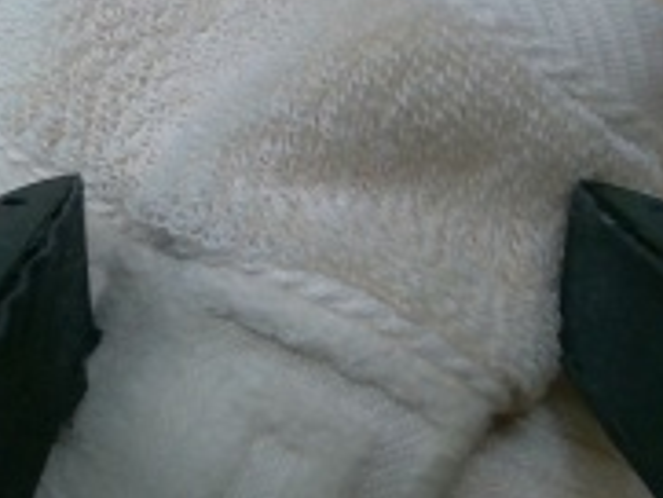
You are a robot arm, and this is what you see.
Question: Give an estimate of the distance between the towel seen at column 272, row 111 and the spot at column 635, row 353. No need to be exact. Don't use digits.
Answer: Forty-eight millimetres.

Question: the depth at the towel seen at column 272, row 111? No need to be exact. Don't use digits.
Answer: Ninety-six millimetres.

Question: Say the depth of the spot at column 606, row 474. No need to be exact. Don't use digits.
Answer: One hundred six millimetres.

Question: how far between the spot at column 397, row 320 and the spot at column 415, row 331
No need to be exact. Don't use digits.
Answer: Three millimetres.

